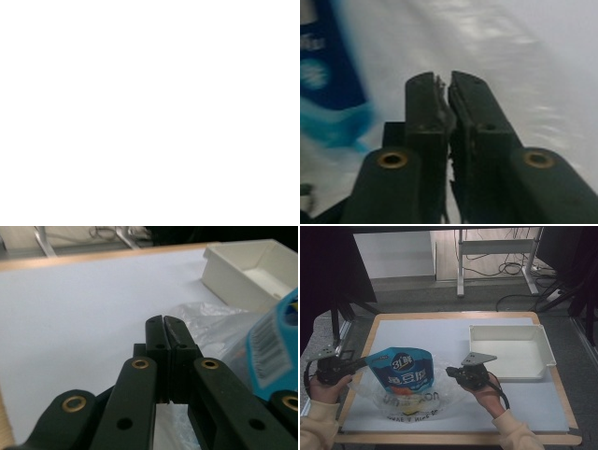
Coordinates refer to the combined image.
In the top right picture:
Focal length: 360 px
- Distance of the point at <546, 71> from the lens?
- 11.4 in
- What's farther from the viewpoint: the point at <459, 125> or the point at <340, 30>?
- The point at <340, 30>
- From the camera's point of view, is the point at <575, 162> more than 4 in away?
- Yes
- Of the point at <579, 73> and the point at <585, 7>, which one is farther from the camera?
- The point at <585, 7>
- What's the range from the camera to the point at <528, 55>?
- 11.9 in
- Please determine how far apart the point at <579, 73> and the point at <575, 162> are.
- 3.2 in
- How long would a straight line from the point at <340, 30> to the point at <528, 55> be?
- 7.7 in
